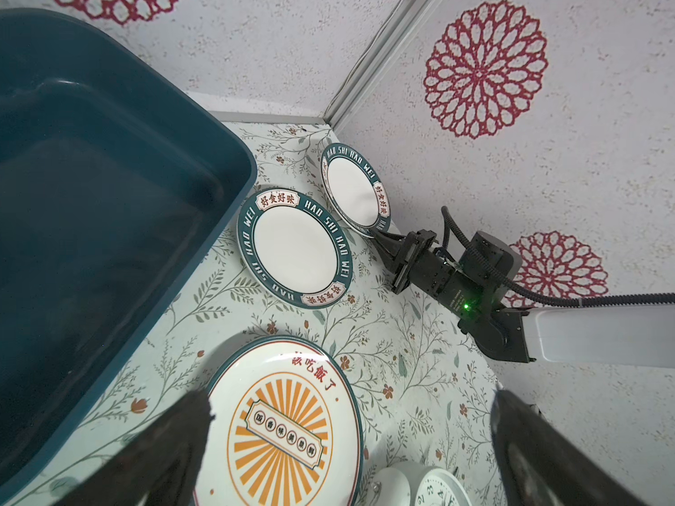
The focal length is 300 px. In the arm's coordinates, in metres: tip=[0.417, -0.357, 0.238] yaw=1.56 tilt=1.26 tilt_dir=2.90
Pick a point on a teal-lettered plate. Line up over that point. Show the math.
Teal-lettered plate: at (292, 240)
Spot straight below the gripper: (172, 475)
Gap right in the picture ≈ 0.068 m
Gap up in the picture ≈ 0.261 m
Picture right, in the arm's axes = (cos(yaw), sin(yaw)) = (cos(1.56), sin(1.56)) = (0.011, 1.000)
Picture up, in the arm's axes = (-sin(yaw), cos(yaw)) = (-1.000, 0.011)
Move = gap right · picture right + gap up · picture up = 0.068 · (0.011, 1.000) + 0.261 · (-1.000, 0.011) = (-0.260, 0.071) m
Target = tip + move = (0.417, -0.357) + (-0.260, 0.071) = (0.157, -0.286) m
Length of the move = √((-0.260)² + 0.071²) = 0.270 m
Lined up before moving (within 0.02 m)? 0.270 ≥ 0.02, so no
